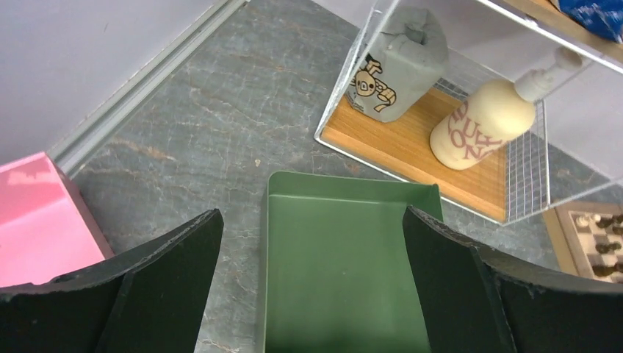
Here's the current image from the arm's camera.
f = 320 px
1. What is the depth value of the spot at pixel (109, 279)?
7.0 cm
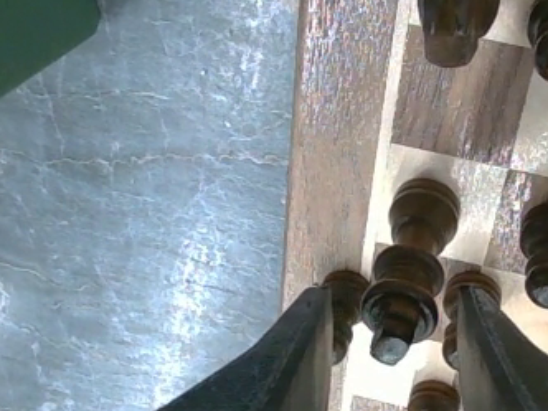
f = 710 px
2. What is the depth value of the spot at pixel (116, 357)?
29.1 cm
